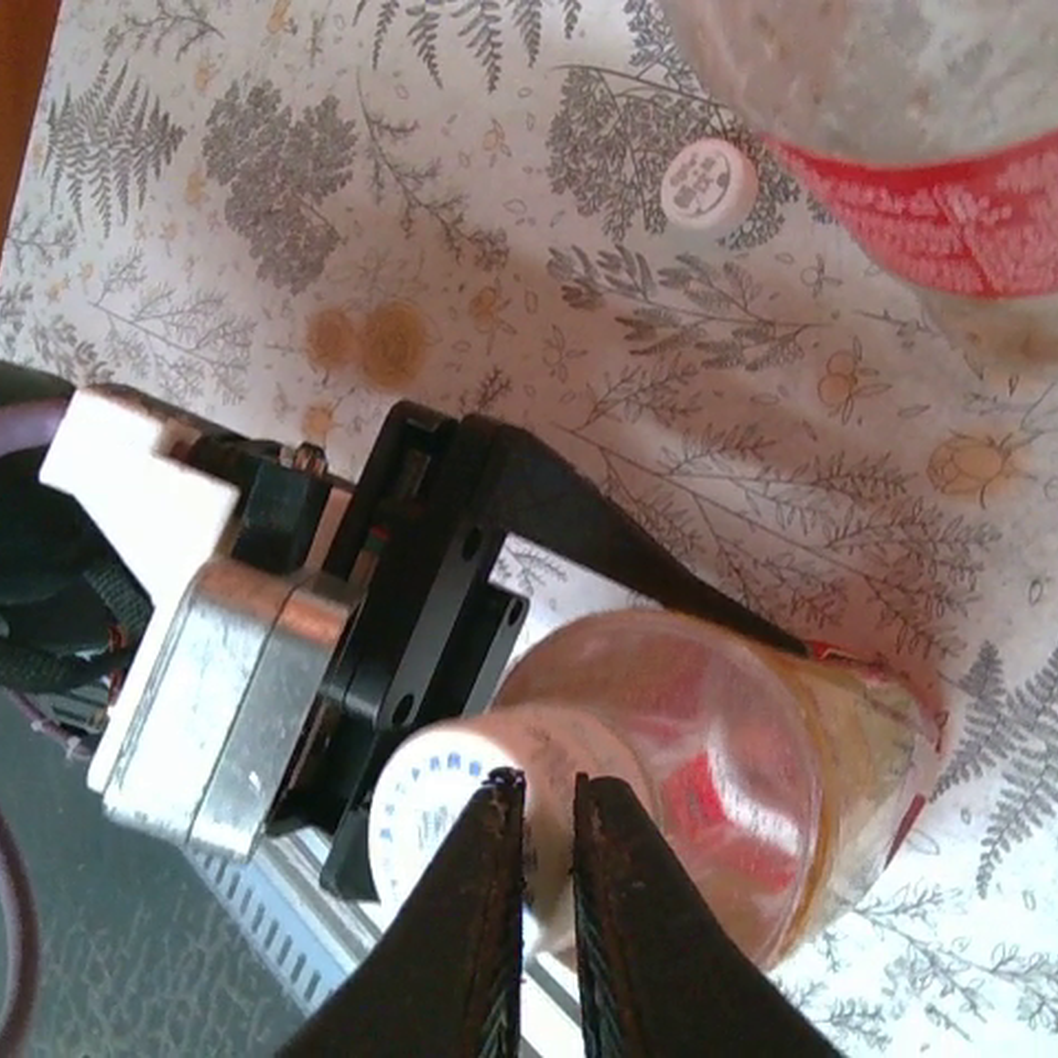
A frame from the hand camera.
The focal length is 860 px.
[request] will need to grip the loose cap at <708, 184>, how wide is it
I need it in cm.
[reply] 3.1 cm.
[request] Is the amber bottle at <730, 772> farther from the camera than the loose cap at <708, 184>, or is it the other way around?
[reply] The loose cap.
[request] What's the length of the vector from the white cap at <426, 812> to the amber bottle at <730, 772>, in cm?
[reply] 4.8 cm.
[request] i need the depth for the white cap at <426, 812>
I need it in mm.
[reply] 101 mm.
